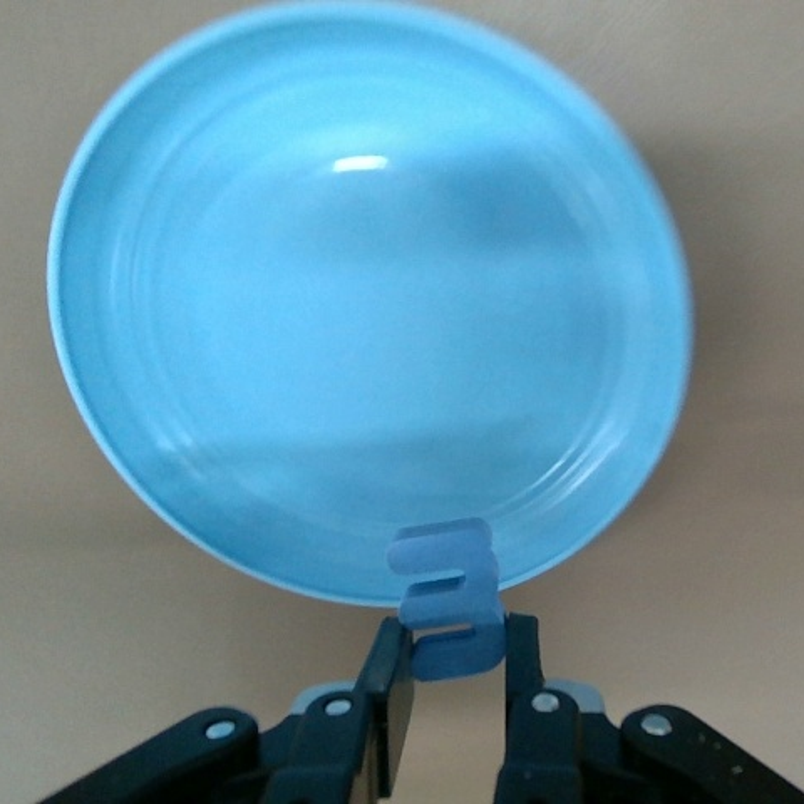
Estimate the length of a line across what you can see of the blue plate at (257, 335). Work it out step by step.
True size ≈ 19.2 cm
Edges: (56, 347), (680, 253)
Size in the image = √((680 − 56)² + (347 − 253)²) = 631 px
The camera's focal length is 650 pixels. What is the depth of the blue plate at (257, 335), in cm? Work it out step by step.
Distance = focal length × true size / size in the image = 650 × 19.2 / 631 = 19.8 cm
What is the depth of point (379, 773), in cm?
12.5
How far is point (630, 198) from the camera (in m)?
0.19
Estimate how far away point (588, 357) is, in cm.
22.0
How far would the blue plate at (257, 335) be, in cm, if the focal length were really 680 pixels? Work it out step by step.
Distance = focal length × true size / size in the image = 680 × 19.2 / 631 = 20.7 cm
